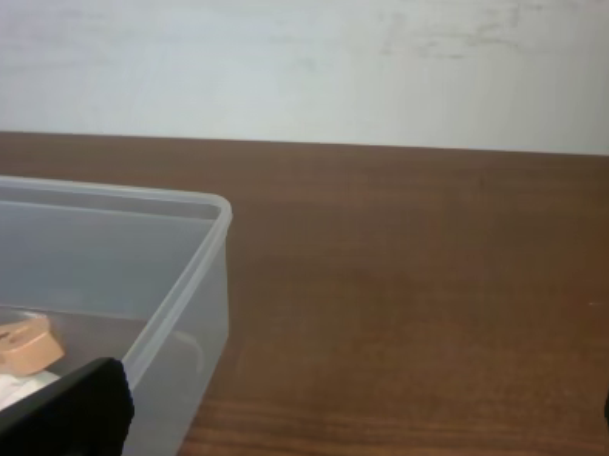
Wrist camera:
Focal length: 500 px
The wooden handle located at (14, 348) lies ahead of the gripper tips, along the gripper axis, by 4.5 inches.
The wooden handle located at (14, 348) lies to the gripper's left.
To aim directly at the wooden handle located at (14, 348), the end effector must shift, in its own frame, down.
